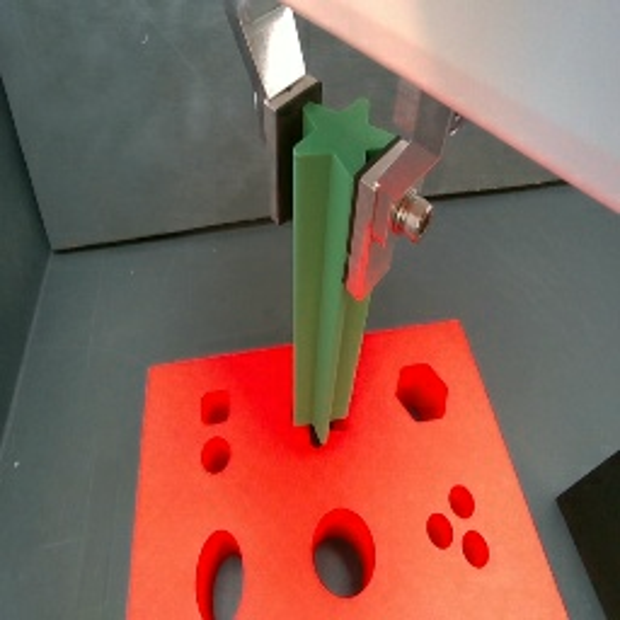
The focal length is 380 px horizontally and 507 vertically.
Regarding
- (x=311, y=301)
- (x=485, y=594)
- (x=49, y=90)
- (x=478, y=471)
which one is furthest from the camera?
(x=49, y=90)

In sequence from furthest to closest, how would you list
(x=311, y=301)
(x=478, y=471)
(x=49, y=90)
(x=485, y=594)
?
(x=49, y=90), (x=478, y=471), (x=485, y=594), (x=311, y=301)

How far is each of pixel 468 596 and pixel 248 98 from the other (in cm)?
35.5

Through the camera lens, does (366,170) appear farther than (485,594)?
No

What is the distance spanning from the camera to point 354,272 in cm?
12.7

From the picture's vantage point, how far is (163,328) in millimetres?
339

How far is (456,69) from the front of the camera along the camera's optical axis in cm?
7.1

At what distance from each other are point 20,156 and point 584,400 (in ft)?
1.749

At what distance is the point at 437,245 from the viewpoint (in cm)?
39.0

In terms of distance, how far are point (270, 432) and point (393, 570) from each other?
93mm

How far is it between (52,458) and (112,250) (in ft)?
0.540

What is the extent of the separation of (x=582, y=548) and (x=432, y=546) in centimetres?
12.3

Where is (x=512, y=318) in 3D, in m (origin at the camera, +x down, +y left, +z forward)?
(0.004, -0.193, 0.348)

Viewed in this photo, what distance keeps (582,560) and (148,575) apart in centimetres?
27.7

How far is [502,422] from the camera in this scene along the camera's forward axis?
30.0 cm

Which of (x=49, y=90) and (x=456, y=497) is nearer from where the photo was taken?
(x=456, y=497)

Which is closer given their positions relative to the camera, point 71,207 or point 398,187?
point 398,187

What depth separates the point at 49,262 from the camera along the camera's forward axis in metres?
0.375

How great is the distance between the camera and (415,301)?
35.6cm

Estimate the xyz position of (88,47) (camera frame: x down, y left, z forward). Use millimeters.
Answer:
(-187, 201, 352)

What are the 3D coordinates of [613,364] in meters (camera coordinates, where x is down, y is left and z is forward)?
(0.034, -0.270, 0.325)

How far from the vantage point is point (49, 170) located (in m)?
0.363

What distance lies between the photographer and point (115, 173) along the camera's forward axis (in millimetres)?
372
